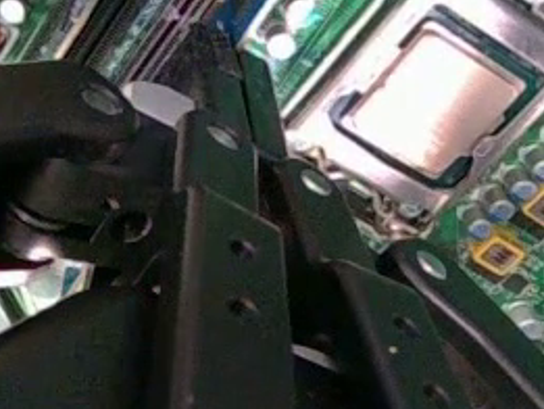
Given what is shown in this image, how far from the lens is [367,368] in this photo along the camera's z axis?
0.308 feet

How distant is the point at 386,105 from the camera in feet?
0.655

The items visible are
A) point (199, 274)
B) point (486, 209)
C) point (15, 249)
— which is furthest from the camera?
point (486, 209)

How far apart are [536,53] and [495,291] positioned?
77 millimetres

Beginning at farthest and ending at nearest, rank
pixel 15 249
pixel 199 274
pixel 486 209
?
pixel 486 209
pixel 15 249
pixel 199 274

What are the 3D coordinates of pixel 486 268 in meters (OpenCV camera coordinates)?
(0.057, 0.017, 0.235)

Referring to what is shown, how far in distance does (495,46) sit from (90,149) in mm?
115

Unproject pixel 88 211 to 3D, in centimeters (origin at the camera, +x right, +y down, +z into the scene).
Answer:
(-2.5, 0.1, 11.2)

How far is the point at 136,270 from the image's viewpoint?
10.4 centimetres

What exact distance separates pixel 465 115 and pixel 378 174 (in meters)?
0.025

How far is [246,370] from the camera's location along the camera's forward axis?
80mm

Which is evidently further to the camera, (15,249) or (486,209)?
(486,209)

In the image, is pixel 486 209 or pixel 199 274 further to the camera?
pixel 486 209

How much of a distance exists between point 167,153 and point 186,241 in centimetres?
3.5

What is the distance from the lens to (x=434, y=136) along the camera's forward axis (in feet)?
0.674

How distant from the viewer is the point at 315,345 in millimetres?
106

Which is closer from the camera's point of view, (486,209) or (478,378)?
(478,378)

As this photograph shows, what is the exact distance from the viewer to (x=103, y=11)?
17.8 centimetres

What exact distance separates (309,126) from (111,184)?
9.8 centimetres

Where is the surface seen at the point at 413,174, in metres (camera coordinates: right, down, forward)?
(0.035, -0.008, 0.213)

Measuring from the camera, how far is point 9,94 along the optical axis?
106 millimetres

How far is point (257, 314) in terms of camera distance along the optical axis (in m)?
0.089

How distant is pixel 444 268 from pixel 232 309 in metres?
0.053
